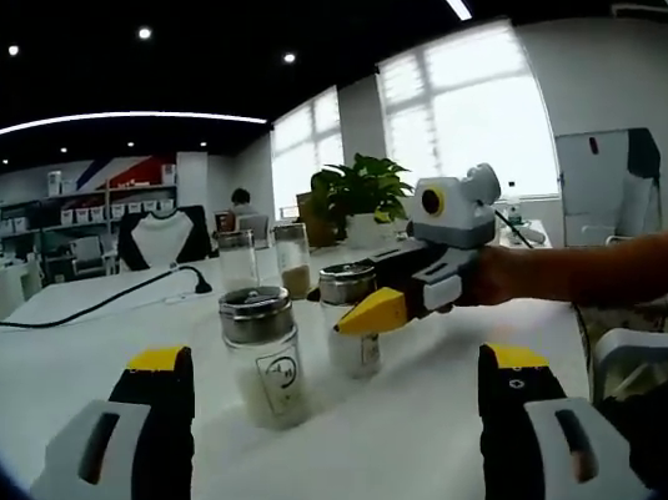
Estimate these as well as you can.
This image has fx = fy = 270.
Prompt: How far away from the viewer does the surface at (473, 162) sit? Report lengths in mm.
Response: Roughly 2046mm.

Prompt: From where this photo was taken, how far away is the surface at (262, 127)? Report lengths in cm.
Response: 434cm.

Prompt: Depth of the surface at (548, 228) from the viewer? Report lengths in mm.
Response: Its depth is about 1601mm.

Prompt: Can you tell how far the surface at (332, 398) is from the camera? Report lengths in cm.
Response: 17cm.

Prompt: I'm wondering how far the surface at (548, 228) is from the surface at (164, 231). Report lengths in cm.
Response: Approximately 258cm.

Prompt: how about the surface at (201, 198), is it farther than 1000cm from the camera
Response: no

